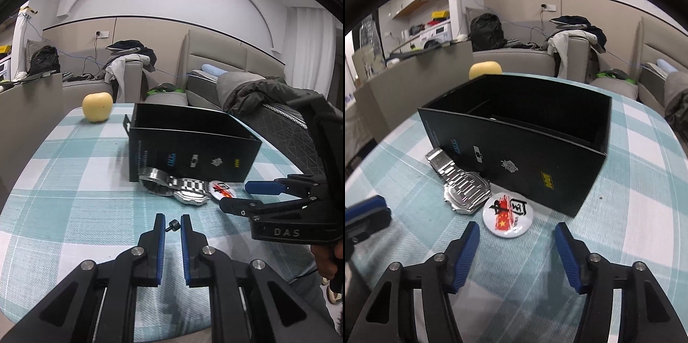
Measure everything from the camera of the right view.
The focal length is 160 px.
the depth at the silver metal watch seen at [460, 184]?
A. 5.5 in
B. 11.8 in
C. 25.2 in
A
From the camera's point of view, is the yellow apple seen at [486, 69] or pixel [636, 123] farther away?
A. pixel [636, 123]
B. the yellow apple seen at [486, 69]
B
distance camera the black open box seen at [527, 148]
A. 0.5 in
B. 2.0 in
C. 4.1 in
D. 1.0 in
C
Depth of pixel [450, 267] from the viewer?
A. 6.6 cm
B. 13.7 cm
A
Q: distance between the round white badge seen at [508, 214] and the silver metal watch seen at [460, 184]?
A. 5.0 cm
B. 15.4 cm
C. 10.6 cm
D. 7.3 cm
A
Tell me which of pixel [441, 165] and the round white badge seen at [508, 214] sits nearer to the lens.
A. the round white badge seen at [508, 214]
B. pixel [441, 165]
A
